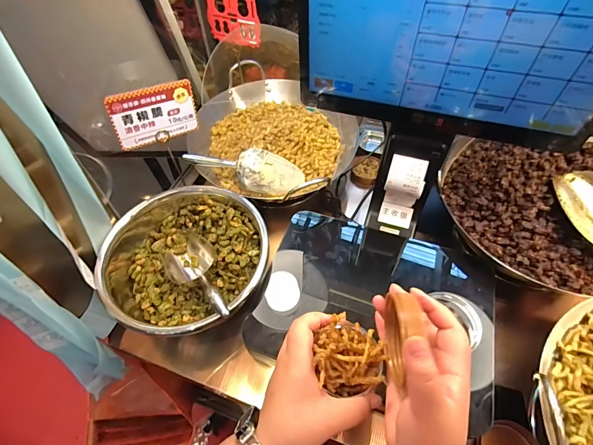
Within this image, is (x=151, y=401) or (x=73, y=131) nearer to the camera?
(x=151, y=401)

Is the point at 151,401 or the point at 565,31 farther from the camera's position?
the point at 151,401

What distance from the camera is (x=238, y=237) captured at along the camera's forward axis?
0.611 metres

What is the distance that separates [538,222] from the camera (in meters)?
0.545

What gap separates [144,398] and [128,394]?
0.038 metres

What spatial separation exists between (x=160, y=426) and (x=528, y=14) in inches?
32.97

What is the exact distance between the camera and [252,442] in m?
0.303

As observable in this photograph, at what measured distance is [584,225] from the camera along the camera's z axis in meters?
0.528

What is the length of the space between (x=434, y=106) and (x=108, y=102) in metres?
0.481

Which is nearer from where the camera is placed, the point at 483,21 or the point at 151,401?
the point at 483,21

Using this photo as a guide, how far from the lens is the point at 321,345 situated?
352 millimetres

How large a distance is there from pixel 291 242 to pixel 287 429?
33.5 cm

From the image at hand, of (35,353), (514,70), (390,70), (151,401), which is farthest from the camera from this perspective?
(35,353)

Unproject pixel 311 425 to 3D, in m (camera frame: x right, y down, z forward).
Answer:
(0.013, 0.183, 0.300)

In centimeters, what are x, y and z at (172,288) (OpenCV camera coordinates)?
(-22.8, 11.9, 59.6)

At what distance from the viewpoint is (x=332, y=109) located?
0.480 metres

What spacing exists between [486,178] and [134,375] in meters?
0.806

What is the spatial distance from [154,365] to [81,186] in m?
0.413

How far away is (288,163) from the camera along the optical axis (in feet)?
2.287

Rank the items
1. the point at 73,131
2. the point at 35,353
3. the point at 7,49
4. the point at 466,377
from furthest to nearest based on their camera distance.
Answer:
the point at 35,353 > the point at 73,131 > the point at 7,49 > the point at 466,377

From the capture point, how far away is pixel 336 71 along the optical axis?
0.427 metres

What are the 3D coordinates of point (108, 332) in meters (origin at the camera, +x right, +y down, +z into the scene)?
(-0.324, 0.190, 0.563)

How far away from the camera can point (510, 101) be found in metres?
0.382
